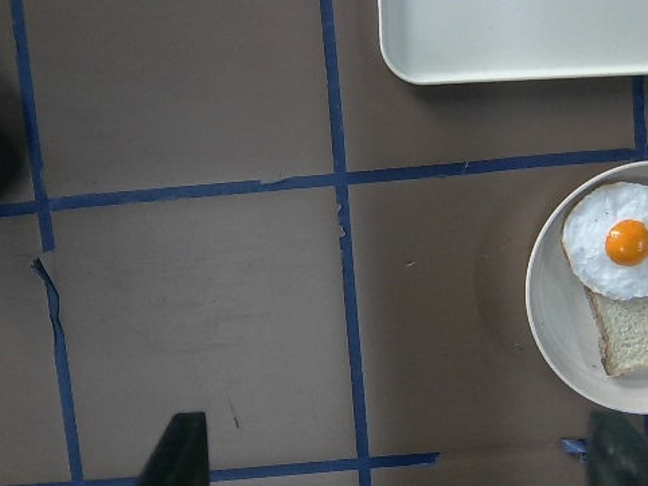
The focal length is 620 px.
Query: How far left/right must the TCP travel to sit in line with the plate at pixel (562, 322)?
a: 15.9 centimeters to the right b: 15.9 centimeters to the left
Result: a
Query: In this picture, how far from the camera is the plate at pixel (562, 322)?
a: 106.4 centimeters b: 49.6 centimeters
Result: b
